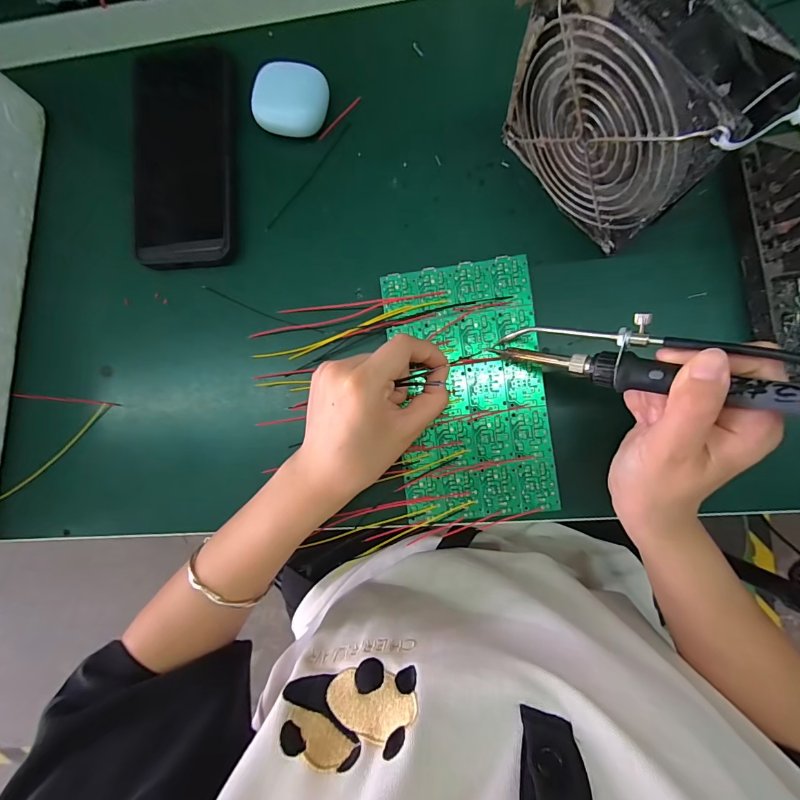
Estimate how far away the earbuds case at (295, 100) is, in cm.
28.8
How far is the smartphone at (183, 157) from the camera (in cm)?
29.6
